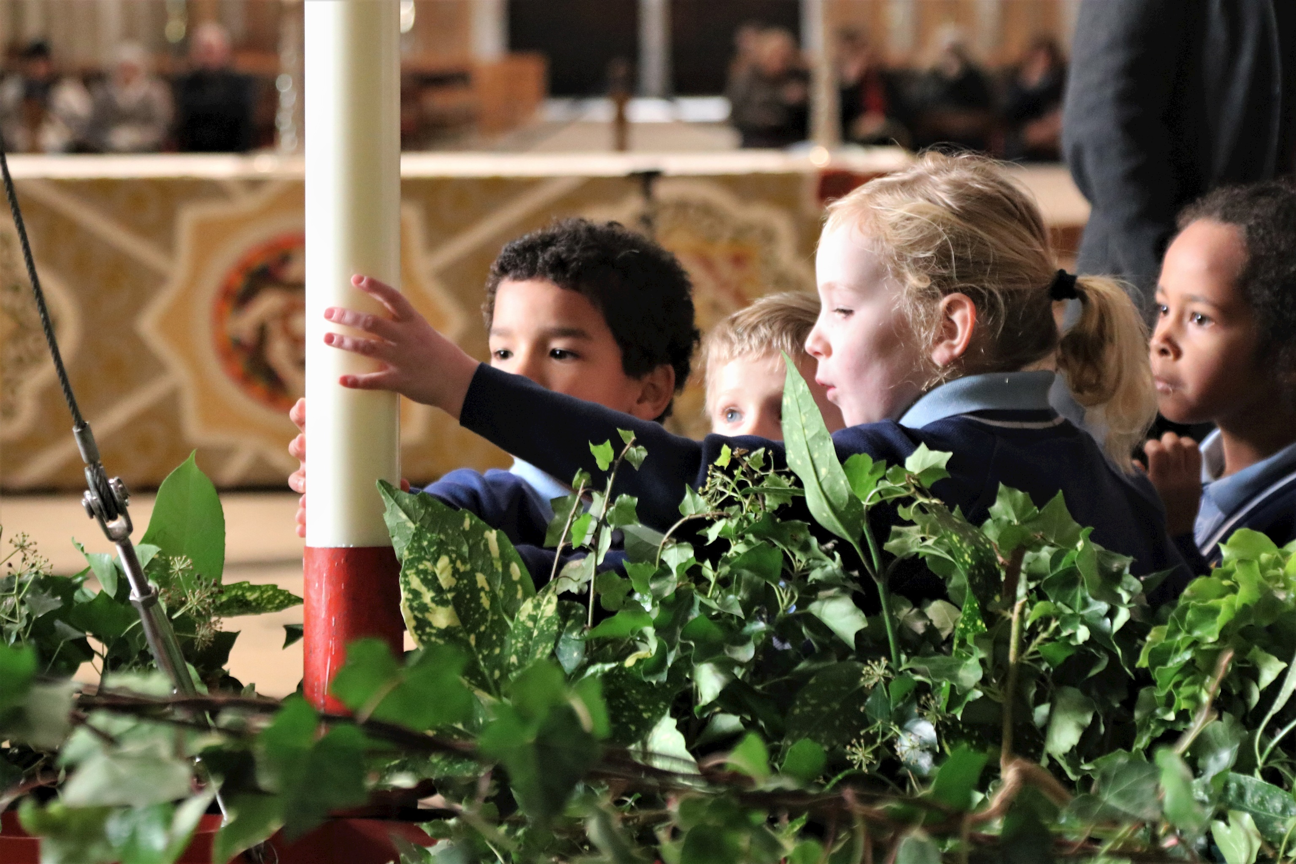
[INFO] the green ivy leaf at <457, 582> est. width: 5.8 cm
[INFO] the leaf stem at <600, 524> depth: 104.1 cm
